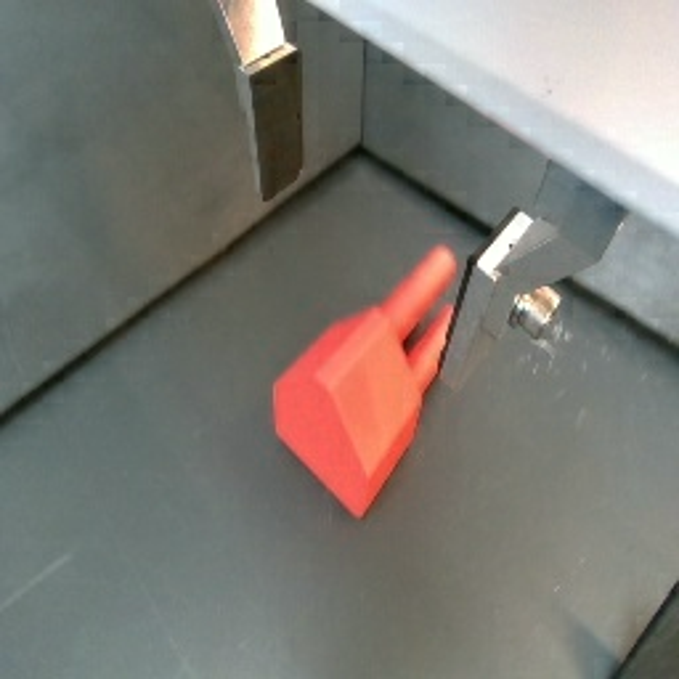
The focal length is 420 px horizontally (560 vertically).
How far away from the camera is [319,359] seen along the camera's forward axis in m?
0.17

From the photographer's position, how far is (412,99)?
30.7cm

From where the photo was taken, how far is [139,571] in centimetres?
17.1

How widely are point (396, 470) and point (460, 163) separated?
0.18 metres

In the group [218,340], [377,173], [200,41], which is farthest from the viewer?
[377,173]

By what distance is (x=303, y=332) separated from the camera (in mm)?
239

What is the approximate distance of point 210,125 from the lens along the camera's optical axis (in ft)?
0.85

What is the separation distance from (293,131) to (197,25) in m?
0.13

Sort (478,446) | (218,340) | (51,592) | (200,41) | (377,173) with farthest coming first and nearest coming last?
(377,173)
(200,41)
(218,340)
(478,446)
(51,592)

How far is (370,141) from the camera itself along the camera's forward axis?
0.33m

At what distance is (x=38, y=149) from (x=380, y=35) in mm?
208

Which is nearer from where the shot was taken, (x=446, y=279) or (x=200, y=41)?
(x=446, y=279)

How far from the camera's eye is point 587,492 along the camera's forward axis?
0.625 feet

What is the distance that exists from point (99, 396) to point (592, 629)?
0.784 feet

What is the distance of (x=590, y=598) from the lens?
0.550 ft

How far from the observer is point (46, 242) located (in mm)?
211

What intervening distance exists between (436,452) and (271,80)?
143 mm

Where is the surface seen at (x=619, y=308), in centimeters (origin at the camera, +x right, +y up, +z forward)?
(16.6, 1.4, 23.8)

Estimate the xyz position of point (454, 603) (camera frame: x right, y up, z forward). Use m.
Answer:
(0.050, -0.079, 0.166)

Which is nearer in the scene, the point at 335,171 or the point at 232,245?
the point at 232,245

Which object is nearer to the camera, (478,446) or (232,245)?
(478,446)

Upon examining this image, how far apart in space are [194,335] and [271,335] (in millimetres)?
44

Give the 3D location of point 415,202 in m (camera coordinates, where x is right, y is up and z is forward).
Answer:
(0.061, 0.076, 0.303)
